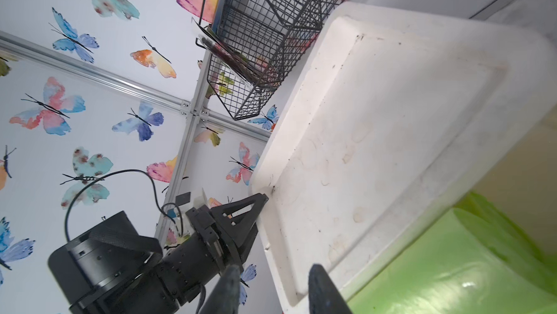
| fingertip approach distance the green rolls near 453,280 | 1.4cm |
| sideways alignment to the green rolls near 453,280 | right: 10.2cm |
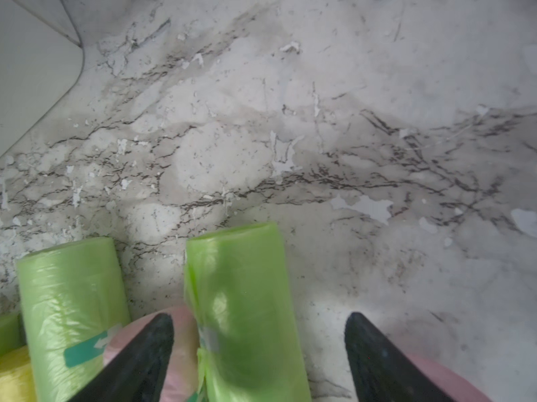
| fingertip approach distance the pink roll near 180,348 | 1.1cm |
| sideways alignment to the green roll near 242,313 | left: 0.5cm |
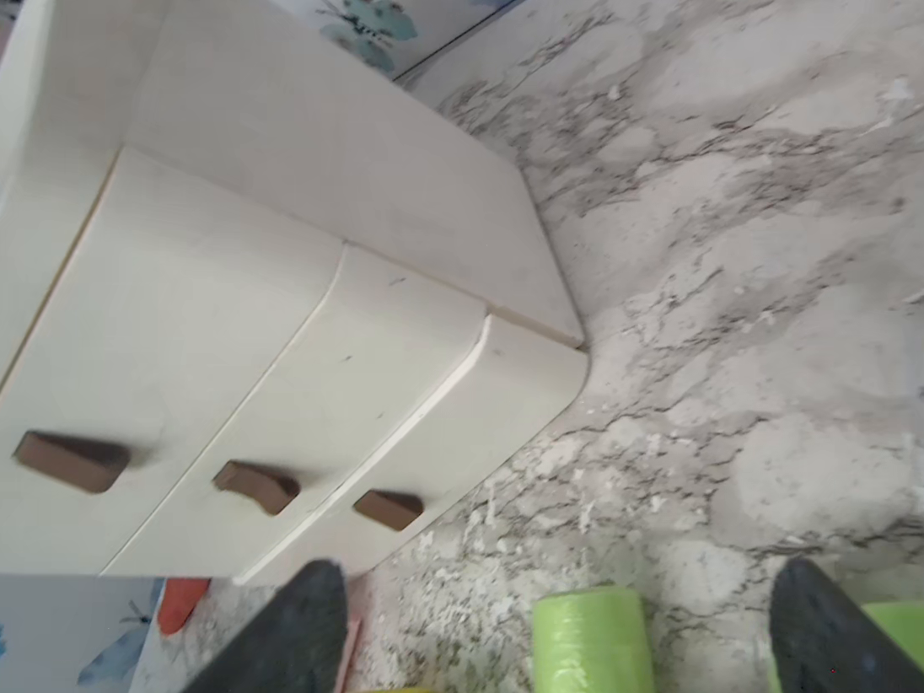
| fingertip approach distance the handle near 75,459 | 10.9cm |
| sideways alignment to the handle near 75,459 | left: 19.0cm |
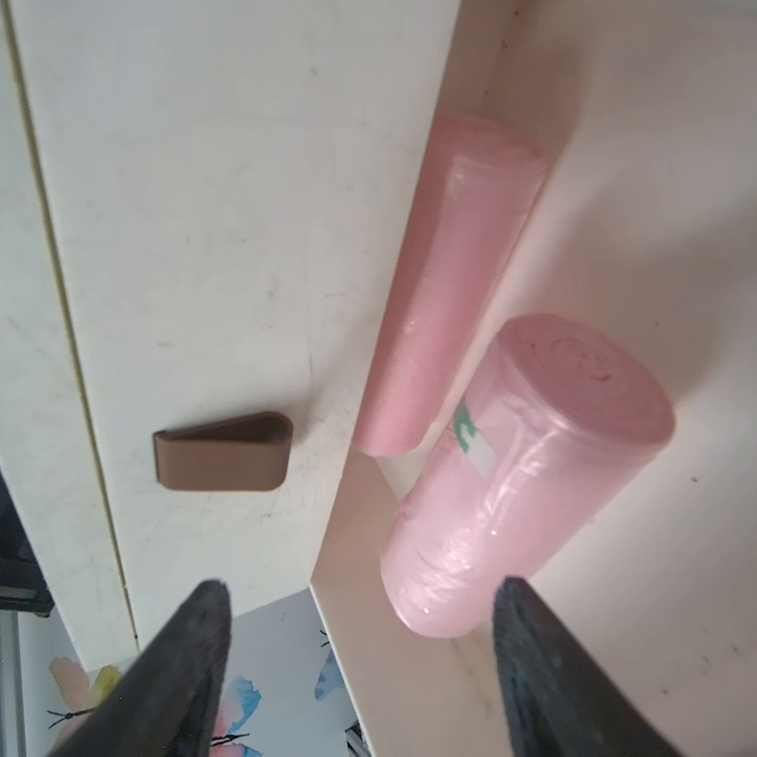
| fingertip approach distance the open drawer near 749,228 | 4.6cm |
| sideways alignment to the open drawer near 749,228 | right: 9.4cm |
